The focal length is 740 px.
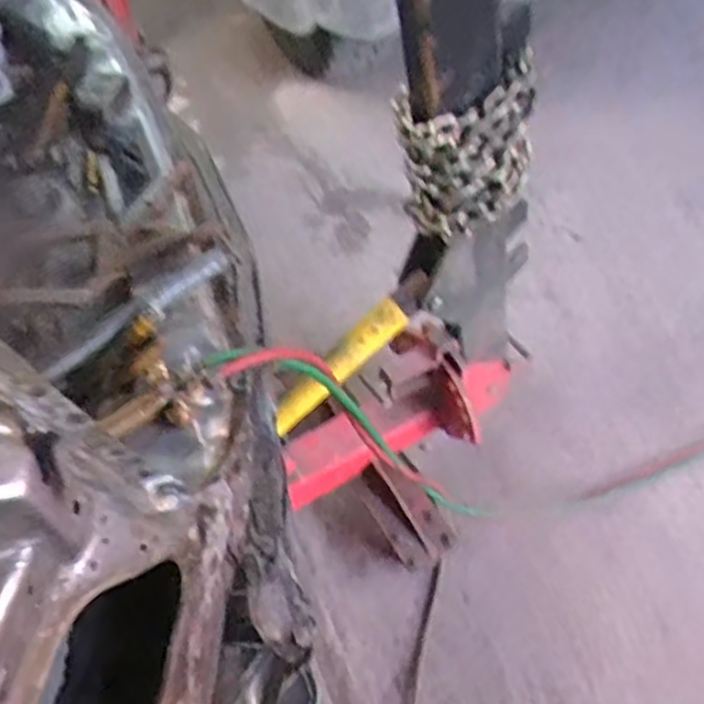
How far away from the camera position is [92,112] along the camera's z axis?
1063 mm

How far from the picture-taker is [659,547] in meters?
1.45

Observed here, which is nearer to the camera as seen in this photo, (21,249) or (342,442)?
(21,249)

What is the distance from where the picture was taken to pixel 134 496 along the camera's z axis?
538 millimetres

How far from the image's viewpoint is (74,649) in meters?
0.62

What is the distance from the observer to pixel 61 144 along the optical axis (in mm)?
1059

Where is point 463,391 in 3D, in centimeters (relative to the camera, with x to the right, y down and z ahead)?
(20.7, 7.3, 136.8)

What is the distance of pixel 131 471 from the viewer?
1.745 ft

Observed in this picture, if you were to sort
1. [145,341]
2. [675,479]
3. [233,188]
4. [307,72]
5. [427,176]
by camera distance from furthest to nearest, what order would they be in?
[307,72] > [233,188] > [675,479] > [427,176] > [145,341]

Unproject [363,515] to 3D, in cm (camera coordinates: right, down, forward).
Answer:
(2.4, 33.3, 148.7)

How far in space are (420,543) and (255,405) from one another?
61.5 cm

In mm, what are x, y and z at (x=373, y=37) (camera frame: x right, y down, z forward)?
(66, -946, 2242)

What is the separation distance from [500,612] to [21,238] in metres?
1.05

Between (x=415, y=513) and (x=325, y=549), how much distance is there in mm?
208

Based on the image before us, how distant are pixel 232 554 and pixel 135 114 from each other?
0.69m

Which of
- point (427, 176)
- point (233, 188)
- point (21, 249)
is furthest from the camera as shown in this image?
point (233, 188)

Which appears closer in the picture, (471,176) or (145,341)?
(145,341)

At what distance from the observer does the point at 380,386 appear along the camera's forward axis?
1382mm

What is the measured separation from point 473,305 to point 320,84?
155.5 cm

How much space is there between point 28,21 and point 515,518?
4.090 ft

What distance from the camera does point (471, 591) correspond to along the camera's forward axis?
4.610 feet

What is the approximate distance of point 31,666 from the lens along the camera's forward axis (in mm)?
460
